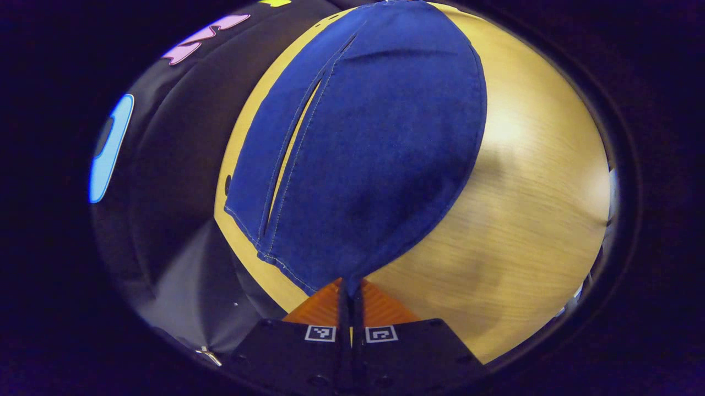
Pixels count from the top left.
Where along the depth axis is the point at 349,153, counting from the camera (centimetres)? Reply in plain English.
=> From the lens, the point at 349,153 is about 16.1 centimetres away.
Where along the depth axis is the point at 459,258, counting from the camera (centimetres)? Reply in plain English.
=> From the lens, the point at 459,258 is about 10.7 centimetres away.
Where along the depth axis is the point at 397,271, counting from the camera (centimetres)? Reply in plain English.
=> From the lens, the point at 397,271 is about 13.4 centimetres away.
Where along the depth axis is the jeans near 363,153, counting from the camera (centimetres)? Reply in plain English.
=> From the lens, the jeans near 363,153 is about 15.3 centimetres away.
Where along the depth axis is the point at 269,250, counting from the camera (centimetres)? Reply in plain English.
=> From the lens, the point at 269,250 is about 23.4 centimetres away.
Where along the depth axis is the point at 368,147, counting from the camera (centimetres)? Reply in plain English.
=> From the lens, the point at 368,147 is about 15.1 centimetres away.
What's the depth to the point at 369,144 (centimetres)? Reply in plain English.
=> From where the picture was taken, the point at 369,144 is about 15.0 centimetres away.
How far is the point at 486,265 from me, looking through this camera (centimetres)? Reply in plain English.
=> The range from the camera to the point at 486,265 is 9.3 centimetres.
